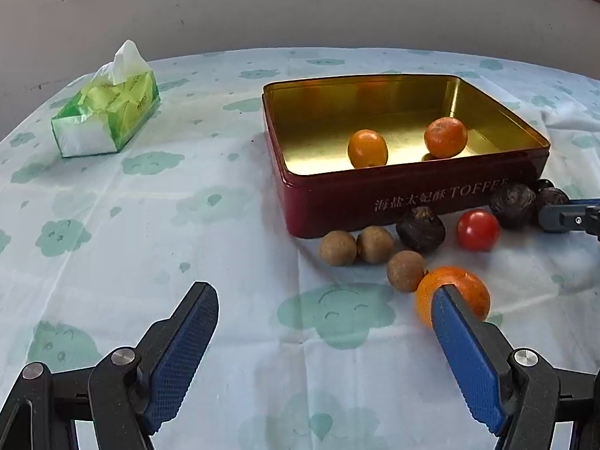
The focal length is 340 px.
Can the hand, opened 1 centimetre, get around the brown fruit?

no

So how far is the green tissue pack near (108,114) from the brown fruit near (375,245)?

It's about 30.7 centimetres.

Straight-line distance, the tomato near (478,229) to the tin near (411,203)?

Around 5.3 centimetres.

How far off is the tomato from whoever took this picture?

21.5 centimetres.

